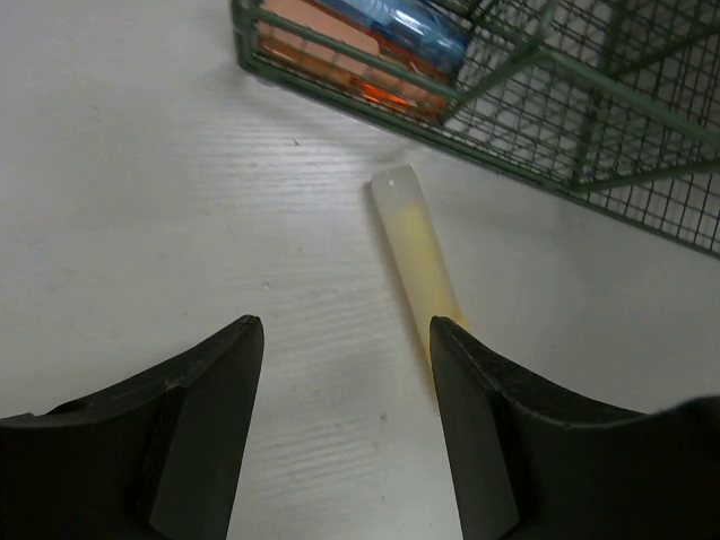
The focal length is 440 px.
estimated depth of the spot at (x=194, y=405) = 8.9 cm.
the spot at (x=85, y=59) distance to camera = 17.4 cm.
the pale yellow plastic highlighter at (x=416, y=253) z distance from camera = 20.7 cm.
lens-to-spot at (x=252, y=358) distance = 13.6 cm.
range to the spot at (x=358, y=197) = 20.2 cm.
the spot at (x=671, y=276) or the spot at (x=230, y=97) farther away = The spot at (x=671, y=276).
